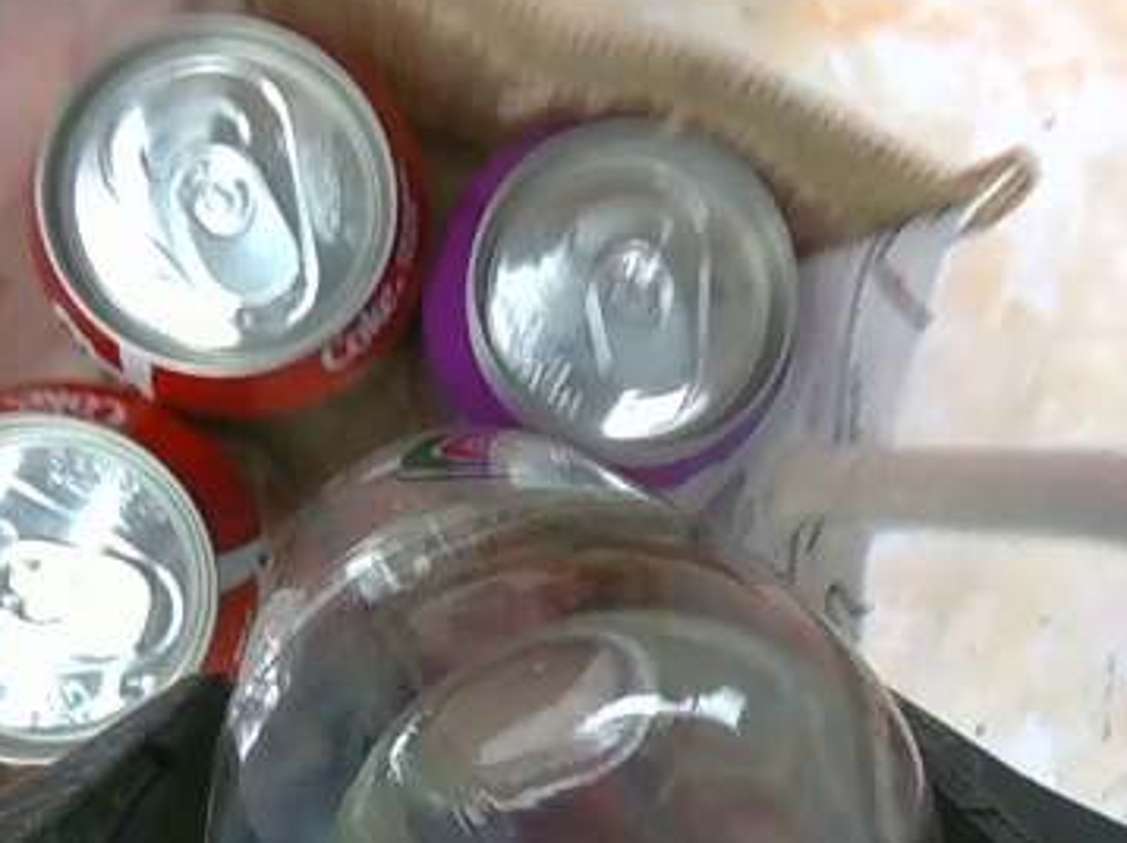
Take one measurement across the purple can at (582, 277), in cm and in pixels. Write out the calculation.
Real size: about 5.9 cm
Endpoints: (448, 230), (790, 351)
Size in the image = sqrt((790 - 448)^2 + (351 - 230)^2) = 363 px
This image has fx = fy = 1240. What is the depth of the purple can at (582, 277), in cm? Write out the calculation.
Depth = focal length * real size / size in the image = 1240 * 5.9 / 363 = 20.2 cm
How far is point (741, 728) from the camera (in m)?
0.091
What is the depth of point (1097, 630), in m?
0.342
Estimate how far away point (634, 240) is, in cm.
19.7
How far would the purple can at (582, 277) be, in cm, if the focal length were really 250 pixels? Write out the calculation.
Depth = focal length * real size / size in the image = 250 * 5.9 / 363 = 4.1 cm
